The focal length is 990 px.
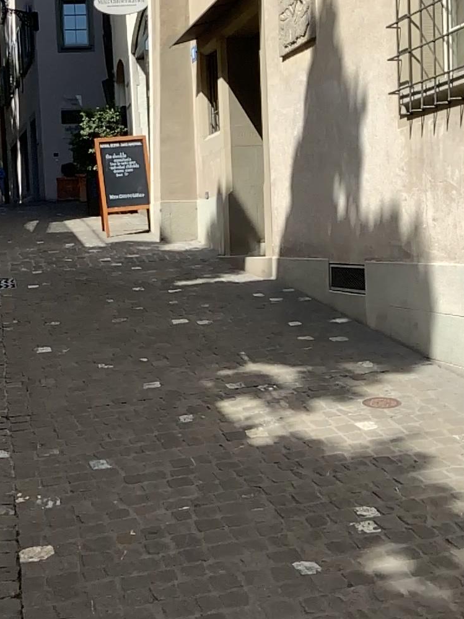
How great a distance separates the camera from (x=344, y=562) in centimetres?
323

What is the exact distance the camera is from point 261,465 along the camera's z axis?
4.10m

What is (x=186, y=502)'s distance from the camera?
3760 millimetres

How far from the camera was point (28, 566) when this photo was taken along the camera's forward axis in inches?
128

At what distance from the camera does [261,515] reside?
3.62 metres

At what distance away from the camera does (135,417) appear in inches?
187

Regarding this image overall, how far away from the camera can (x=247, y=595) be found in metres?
3.05

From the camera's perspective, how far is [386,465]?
13.2 feet
